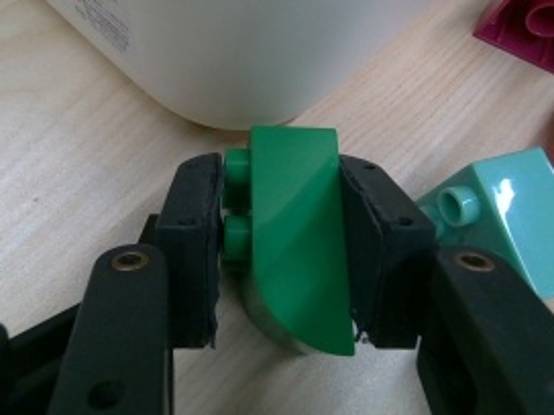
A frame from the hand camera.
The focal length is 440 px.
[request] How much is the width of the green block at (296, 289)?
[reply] 0.9in
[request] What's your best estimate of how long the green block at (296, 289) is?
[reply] 1.7in
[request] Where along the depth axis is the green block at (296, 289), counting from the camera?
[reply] 3.2in
